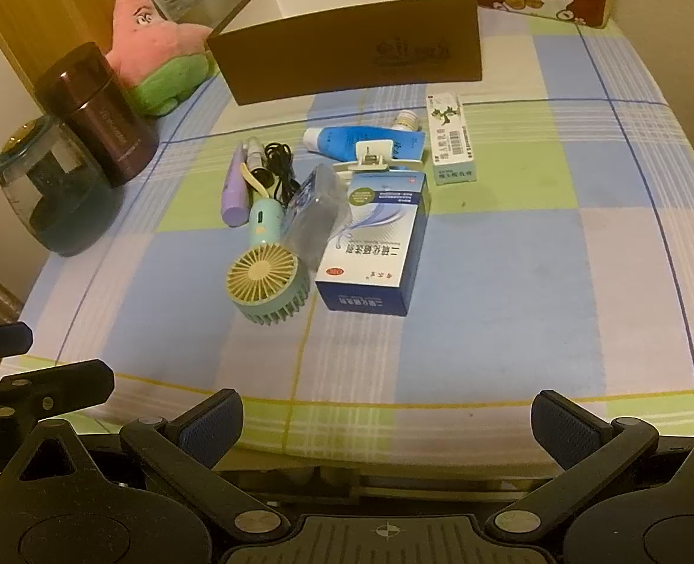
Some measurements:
### What's the camera-distance offset of the surface at <538, 8> beyond the white clip @ <368, 155>?
[A] 4.3 cm
[B] 8.2 cm
[C] 15.7 cm
C

### What is the distance between the camera and the table @ <508, 340>?
[A] 60.7 cm
[B] 123.2 cm
[C] 29.9 cm
C

### Tell me if the surface at <478, 373> is nearer to the camera than 20 cm.
[A] No
[B] Yes
A

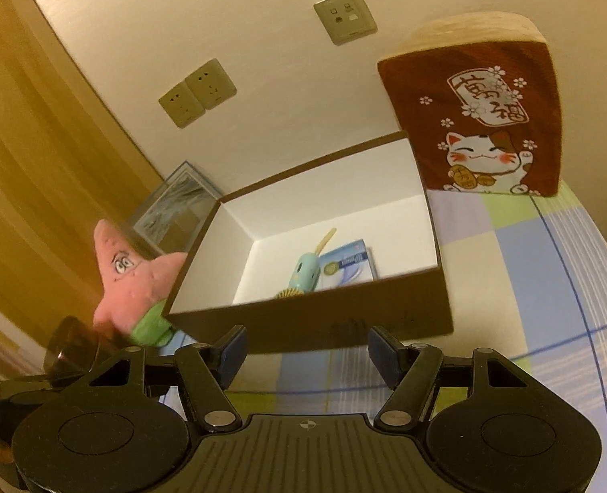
### What's the camera-distance offset of the surface at <194, 256> beyond the cushion @ <481, 123>?
[A] 28.0 cm
[B] 13.2 cm
B

### What is the distance between the camera and the fan @ <306, 273>?
[A] 61.3 cm
[B] 40.7 cm
B

### Tell me if the plush toy @ <136, 275> is nearer to the camera than 30 cm.
[A] No
[B] Yes
A

